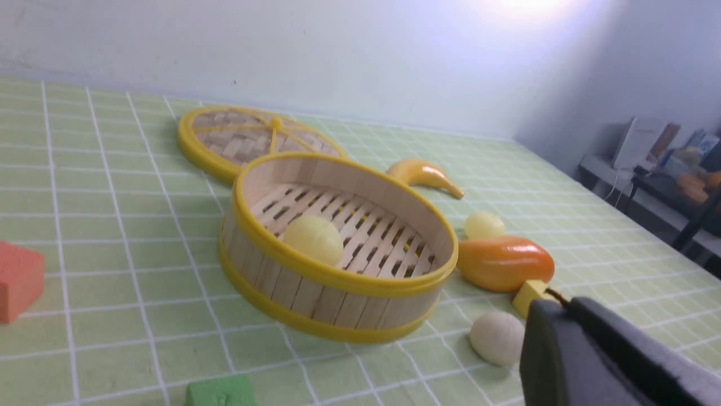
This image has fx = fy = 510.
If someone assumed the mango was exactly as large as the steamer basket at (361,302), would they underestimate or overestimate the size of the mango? overestimate
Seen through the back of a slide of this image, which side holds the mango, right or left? left
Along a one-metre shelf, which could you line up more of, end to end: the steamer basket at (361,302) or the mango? the mango
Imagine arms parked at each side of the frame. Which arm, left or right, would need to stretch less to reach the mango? right
